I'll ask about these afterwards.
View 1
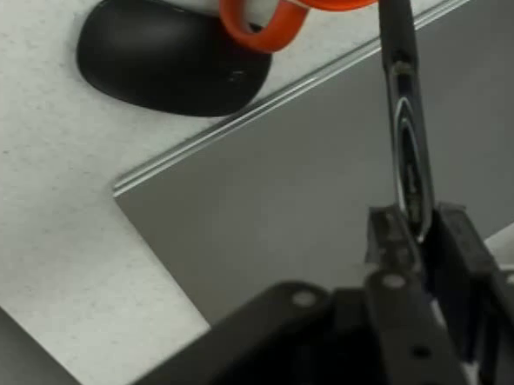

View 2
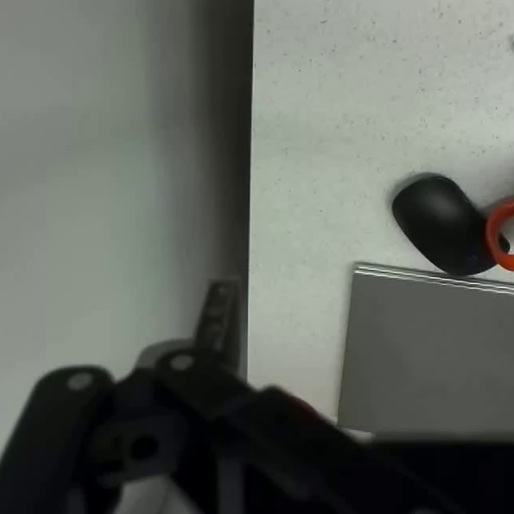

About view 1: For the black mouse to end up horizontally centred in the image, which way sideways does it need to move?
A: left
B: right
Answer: B
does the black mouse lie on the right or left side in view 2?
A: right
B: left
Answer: A
